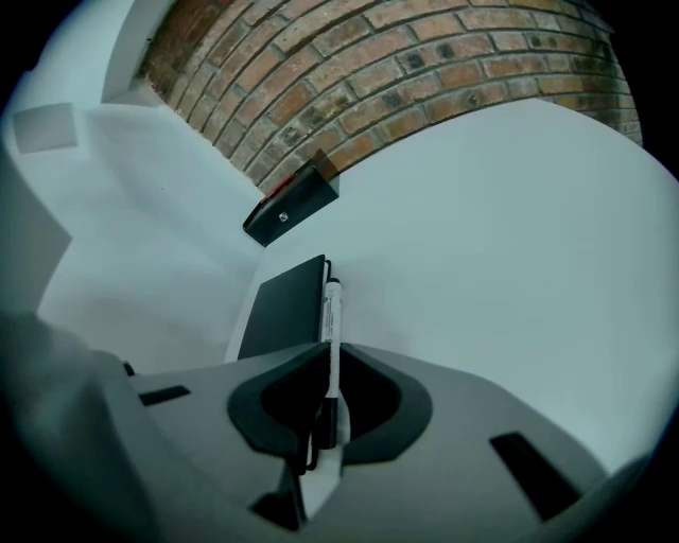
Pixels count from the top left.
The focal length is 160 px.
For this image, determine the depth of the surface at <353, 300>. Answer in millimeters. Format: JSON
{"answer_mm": 150}

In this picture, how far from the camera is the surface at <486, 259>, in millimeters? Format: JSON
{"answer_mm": 96}

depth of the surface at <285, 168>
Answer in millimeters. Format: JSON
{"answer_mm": 376}

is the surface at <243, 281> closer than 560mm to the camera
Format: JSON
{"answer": true}

